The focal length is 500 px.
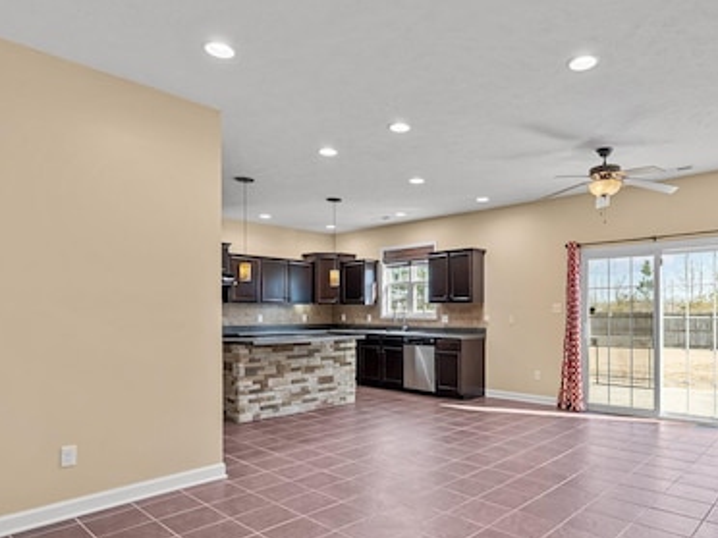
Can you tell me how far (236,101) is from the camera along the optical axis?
388 cm

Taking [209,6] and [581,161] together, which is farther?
[581,161]

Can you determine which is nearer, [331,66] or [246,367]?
[331,66]

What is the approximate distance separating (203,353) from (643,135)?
4.04 m

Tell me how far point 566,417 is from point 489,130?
11.6 feet

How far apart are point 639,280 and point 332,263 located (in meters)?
5.38

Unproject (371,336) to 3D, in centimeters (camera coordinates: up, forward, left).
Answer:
(-117, 840, -26)

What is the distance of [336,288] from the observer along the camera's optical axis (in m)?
9.33

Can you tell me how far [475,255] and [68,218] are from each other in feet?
17.6

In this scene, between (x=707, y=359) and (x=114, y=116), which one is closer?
(x=114, y=116)

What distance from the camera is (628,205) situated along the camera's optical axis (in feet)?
19.0

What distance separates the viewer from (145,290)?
357cm

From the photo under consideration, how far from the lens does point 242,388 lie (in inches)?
230

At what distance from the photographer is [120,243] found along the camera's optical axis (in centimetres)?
348

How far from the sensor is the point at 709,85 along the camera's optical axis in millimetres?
3250

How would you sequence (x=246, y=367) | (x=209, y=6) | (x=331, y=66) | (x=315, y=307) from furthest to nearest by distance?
(x=315, y=307) > (x=246, y=367) > (x=331, y=66) > (x=209, y=6)

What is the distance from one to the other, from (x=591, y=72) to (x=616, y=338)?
383 cm

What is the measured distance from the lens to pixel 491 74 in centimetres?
328

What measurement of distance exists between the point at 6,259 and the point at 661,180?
612 centimetres

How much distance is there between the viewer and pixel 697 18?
2.54 meters

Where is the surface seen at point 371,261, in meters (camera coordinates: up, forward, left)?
(0.10, 9.20, -0.29)

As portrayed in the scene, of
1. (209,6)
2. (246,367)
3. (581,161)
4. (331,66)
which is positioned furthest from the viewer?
(246,367)

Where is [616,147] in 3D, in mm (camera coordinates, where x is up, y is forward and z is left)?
(1119, 4506, -2418)
